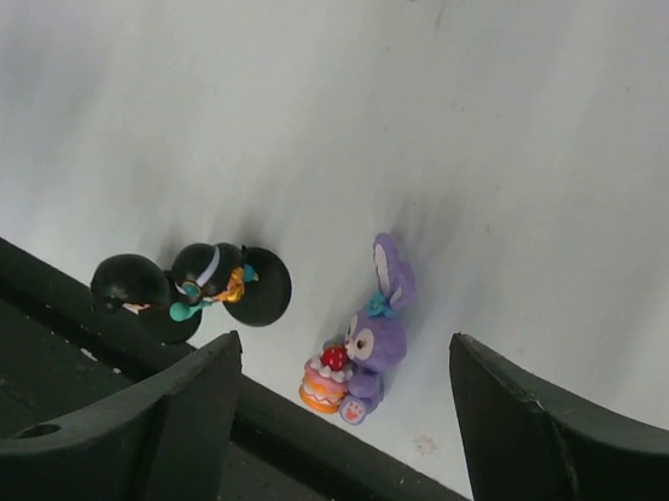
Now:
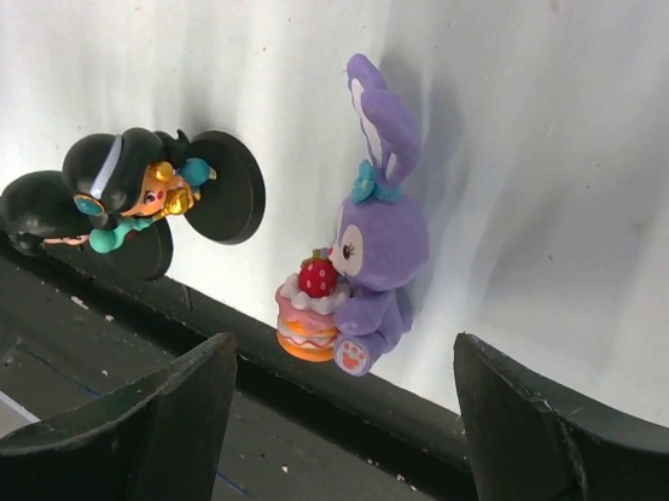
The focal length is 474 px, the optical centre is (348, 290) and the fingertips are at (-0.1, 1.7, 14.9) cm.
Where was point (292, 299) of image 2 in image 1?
[320, 370]
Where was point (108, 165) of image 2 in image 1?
[212, 266]
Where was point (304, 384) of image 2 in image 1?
[282, 441]
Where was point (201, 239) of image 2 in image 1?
[230, 320]
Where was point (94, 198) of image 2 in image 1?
[198, 285]
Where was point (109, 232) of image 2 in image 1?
[187, 307]
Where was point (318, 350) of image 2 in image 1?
[329, 406]
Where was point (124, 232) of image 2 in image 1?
[197, 309]
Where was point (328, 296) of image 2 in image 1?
[342, 371]
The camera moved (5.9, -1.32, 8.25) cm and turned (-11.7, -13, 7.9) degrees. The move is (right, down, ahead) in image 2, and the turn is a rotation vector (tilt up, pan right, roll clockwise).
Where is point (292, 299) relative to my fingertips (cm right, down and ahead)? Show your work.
Same point in image 1: (320, 370)
Lens distortion: small
Corrected for the turn = (320, 370) rotated by (11.7, 13, -7.9) degrees = (433, 268)
Disparity in x = 433 - 292 = 141 px
Pixels from centre = 433 - 348 = 85 px
Depth = (focal length * move right - pixels from centre * move ahead) / disparity = (474 * 5.9 - 85 * 8.25) / 141 = (2796.6 - 701.25) / 141 = 2095.35 / 141 = 14.9 cm
Right of the camera = (x - centre x) * depth / focal length = (292 - 348) * 14.9 / 474 = -1.8 cm
Down from the camera = (y - centre y) * depth / focal length = (299 - 290) * 14.9 / 474 = 0.3 cm
From the fingertips = (right, down, depth) - fingertips = (-1.8, 0.3, 14.9) - (-0.1, 1.7, 14.9) = (-1.7, -1.4, 0.0) cm
Between the fingers? maybe
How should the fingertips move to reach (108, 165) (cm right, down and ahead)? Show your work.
Same point in image 1: (212, 266)
Lens distortion: small
Corrected for the turn = (212, 266) rotated by (11.7, 13, -7.9) degrees = (312, 181)
Disparity in x = 312 - 108 = 204 px
Pixels from centre = 312 - 348 = -36 px
Depth = (focal length * move right - pixels from centre * move ahead) / disparity = (474 * 5.9 - (-36) * 8.25) / 204 = (2796.6 - (-297)) / 204 = 3093.6 / 204 = 15.2 cm
Right of the camera = (x - centre x) * depth / focal length = (108 - 348) * 15.2 / 474 = -7.7 cm
Down from the camera = (y - centre y) * depth / focal length = (165 - 290) * 15.2 / 474 = -4.0 cm
From the fingertips = (right, down, depth) - fingertips = (-7.7, -4.0, 15.2) - (-0.1, 1.7, 14.9) = (-7.6, -5.7, 0.3) cm
Between the fingers? no
